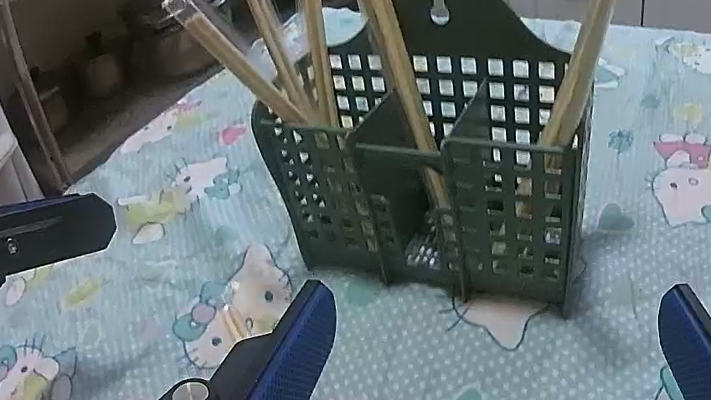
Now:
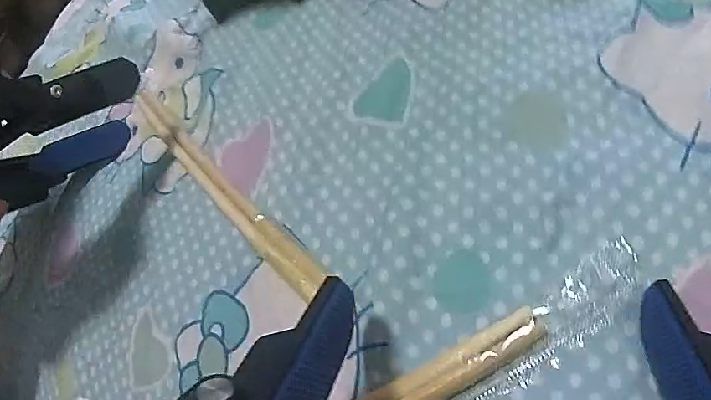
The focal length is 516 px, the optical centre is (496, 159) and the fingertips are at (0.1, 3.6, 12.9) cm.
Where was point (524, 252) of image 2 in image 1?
out of view
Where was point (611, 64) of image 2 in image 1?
out of view
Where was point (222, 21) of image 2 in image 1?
[313, 272]
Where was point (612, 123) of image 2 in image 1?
out of view
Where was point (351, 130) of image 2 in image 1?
out of view
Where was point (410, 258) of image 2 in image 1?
out of view
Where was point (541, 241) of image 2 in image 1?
out of view
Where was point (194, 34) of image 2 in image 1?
[284, 271]
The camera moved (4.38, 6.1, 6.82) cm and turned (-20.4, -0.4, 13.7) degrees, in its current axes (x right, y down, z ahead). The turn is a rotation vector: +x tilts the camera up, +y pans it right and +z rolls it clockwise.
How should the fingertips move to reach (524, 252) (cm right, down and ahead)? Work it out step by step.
Match in image 1: out of view, so can't triangulate
Depth by eye ~ 13.6 cm
Right of the camera = (x - centre x) * depth / focal length = (524 - 496) * 13.6 / 516 = 0.7 cm
Down from the camera = (y - centre y) * depth / focal length = (252 - 159) * 13.6 / 516 = 2.5 cm
From the fingertips = (right, down, depth) - fingertips = (0.7, 2.5, 13.6) - (0.1, 3.6, 12.9) = (0.6, -1.1, 0.7) cm
Would the fingertips close on that exact spot? maybe
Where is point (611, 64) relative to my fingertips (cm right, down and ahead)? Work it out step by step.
Match in image 1: out of view, so can't triangulate
Depth by eye ~ 16.5 cm
Right of the camera ~ 3.8 cm
Down from the camera ~ -3.2 cm
From the fingertips = (right, down, depth) - fingertips = (3.8, -3.2, 16.5) - (0.1, 3.6, 12.9) = (3.7, -6.8, 3.6) cm
Would the fingertips close on that exact spot? no
